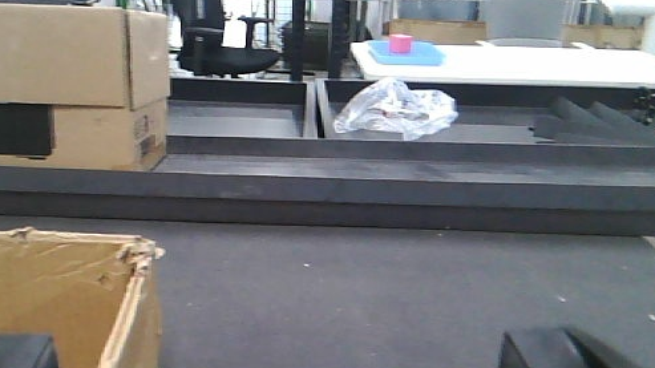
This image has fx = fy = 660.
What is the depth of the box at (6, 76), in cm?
94.5
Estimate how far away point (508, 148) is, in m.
1.177
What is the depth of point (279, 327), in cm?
71.6
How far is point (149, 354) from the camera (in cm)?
47.5
